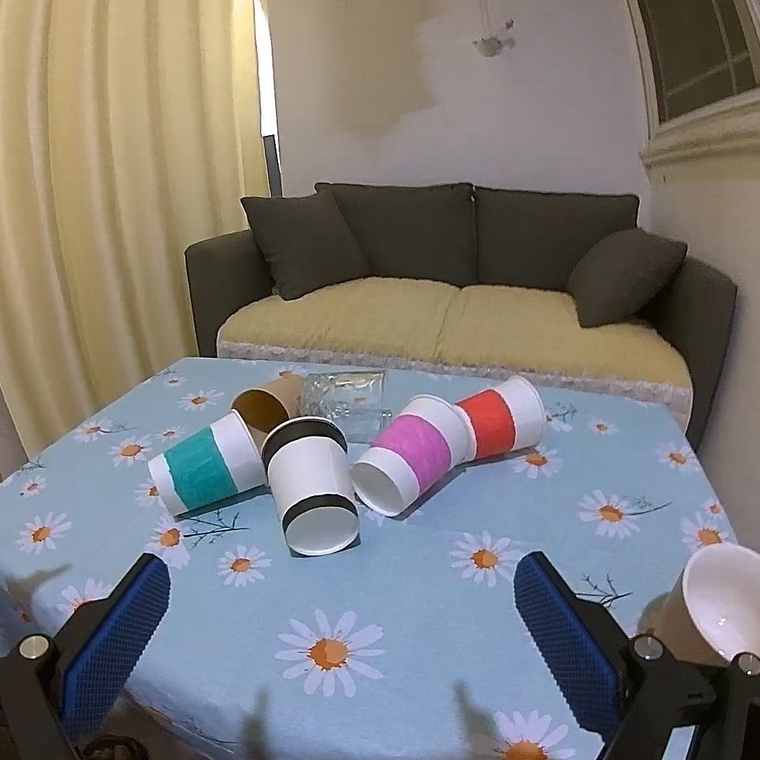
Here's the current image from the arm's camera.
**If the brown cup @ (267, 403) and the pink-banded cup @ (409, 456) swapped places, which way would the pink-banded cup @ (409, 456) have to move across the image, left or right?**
left

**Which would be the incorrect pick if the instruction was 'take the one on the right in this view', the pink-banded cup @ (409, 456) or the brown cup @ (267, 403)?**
the brown cup

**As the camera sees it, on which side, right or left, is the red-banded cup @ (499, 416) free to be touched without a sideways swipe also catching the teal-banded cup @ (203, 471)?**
right

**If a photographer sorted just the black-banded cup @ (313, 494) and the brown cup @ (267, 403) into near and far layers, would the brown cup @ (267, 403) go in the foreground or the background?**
the background

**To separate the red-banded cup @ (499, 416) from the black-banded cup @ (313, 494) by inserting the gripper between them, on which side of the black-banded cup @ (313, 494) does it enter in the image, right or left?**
right

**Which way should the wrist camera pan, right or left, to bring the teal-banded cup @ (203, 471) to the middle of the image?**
left

